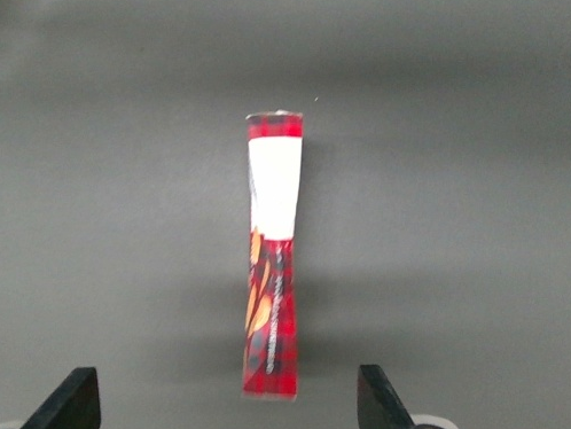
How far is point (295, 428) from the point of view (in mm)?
431

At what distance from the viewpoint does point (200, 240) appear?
0.431 m

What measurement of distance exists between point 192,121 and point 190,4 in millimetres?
113

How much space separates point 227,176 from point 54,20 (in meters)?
0.231

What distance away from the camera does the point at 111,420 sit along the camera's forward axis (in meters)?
0.431

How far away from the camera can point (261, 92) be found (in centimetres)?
43.0

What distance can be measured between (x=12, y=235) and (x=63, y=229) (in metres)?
0.054

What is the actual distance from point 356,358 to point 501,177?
0.723 ft

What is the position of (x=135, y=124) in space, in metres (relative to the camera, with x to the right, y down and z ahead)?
(-0.147, -0.088, 0.429)

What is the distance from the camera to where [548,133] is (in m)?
0.431

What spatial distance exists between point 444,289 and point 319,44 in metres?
0.262

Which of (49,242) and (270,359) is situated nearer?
(270,359)

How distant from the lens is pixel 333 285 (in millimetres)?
431

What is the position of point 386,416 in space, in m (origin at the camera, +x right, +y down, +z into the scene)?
(0.026, 0.052, 0.114)

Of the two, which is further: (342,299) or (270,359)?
(342,299)

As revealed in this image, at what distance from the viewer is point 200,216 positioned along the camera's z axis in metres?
0.430

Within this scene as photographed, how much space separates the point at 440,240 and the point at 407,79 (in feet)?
0.509

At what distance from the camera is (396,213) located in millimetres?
431

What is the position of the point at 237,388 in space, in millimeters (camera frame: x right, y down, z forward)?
(-47, 171, 431)

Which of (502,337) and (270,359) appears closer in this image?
(270,359)

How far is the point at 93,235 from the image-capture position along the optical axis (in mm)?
430
